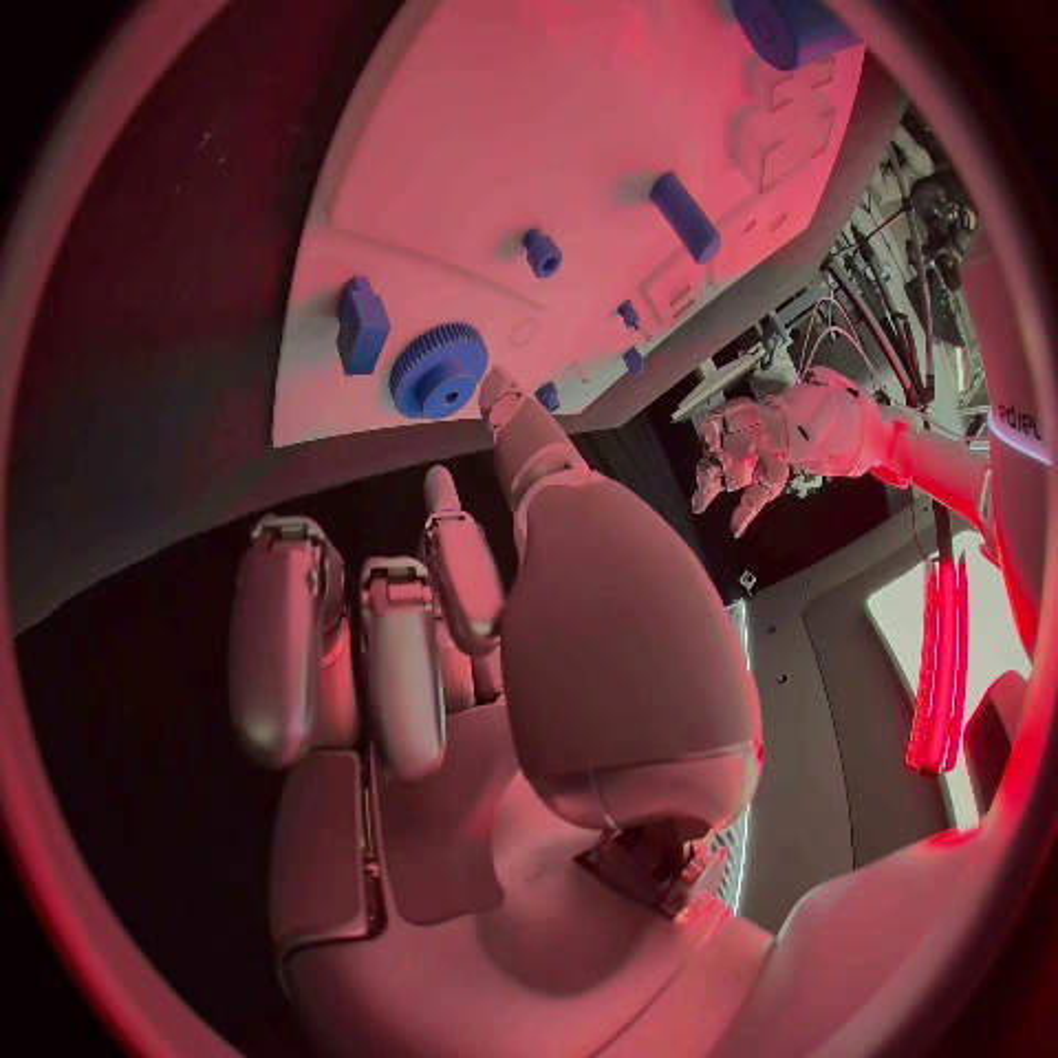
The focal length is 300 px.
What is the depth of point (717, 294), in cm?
26.9
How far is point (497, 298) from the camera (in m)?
0.141
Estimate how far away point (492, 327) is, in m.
0.161
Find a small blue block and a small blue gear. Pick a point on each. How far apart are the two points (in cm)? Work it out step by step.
Small blue block: pixel (362, 314), depth: about 8.2 cm
Small blue gear: pixel (441, 369), depth: about 14.4 cm
Offset in the image plane: about 1.5 cm
Depth offset = 14.4 - 8.2 = 6.2 cm
Distance = sqrt(offset in the image plane^2 + depth offset^2) = sqrt(1.5^2 + 6.2^2) = 6.4 cm
